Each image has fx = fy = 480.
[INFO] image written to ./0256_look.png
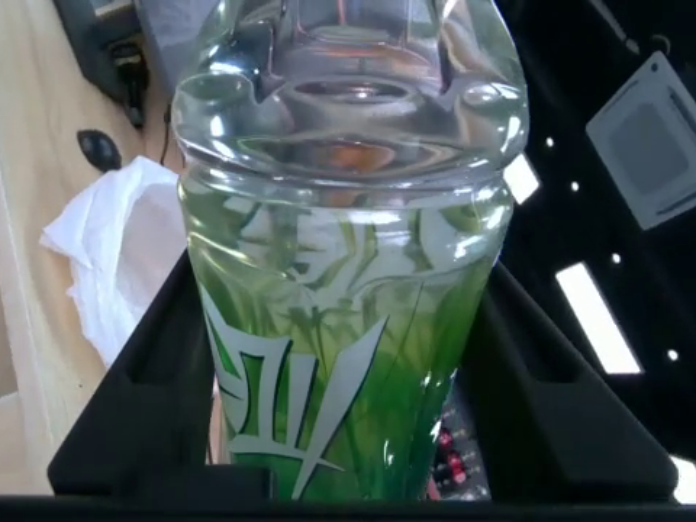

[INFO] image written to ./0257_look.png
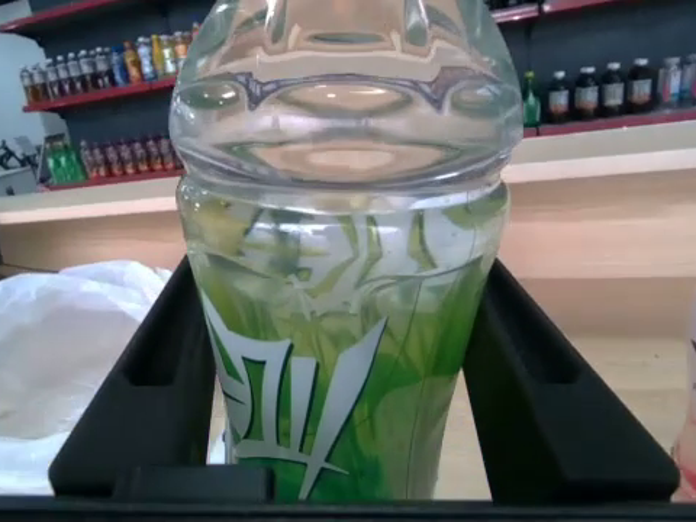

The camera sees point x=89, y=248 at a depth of 79.5 centimeters.
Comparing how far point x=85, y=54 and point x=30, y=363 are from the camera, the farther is point x=85, y=54.
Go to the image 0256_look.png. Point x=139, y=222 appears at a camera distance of 58.6 centimeters.
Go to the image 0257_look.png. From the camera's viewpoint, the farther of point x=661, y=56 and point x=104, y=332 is point x=661, y=56.
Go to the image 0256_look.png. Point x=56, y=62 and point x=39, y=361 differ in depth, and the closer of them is point x=39, y=361.
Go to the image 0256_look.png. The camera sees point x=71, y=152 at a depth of 57.2 centimeters.
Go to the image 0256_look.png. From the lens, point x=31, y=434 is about 31.0 centimeters away.
